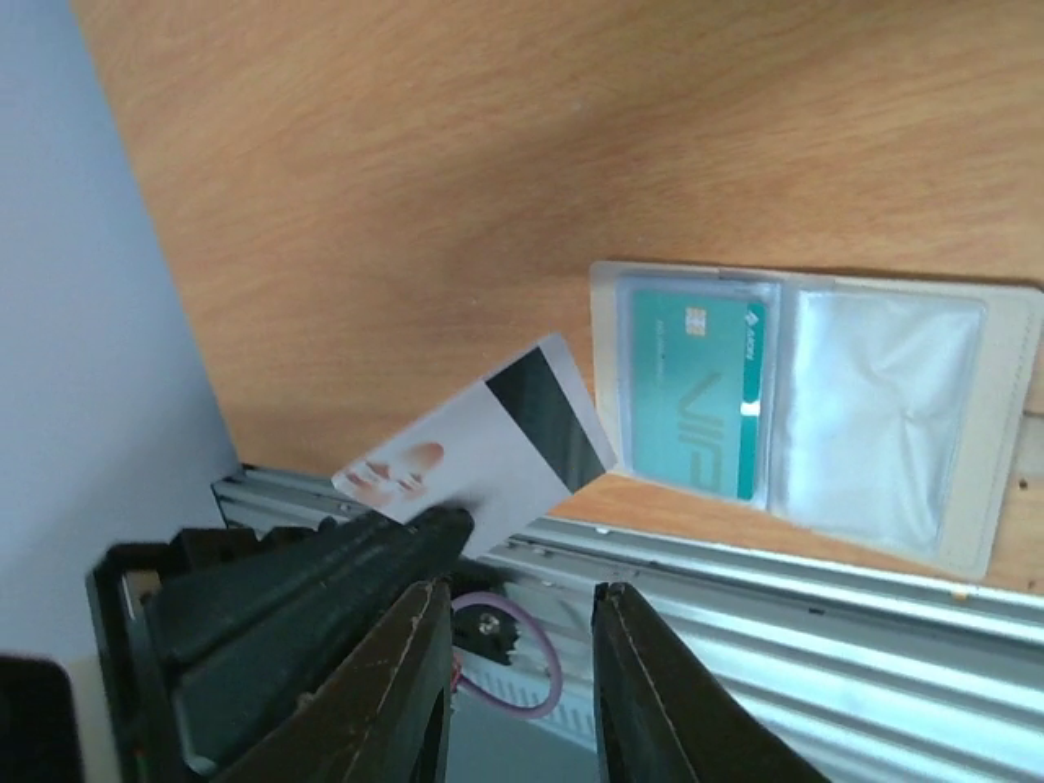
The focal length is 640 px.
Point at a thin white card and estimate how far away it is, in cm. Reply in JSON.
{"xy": [490, 444], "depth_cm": 14.3}
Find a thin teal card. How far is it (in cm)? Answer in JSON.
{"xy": [702, 382], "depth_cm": 26.0}
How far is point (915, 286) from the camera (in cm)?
20.5
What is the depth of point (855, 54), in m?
0.196
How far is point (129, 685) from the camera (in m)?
0.172
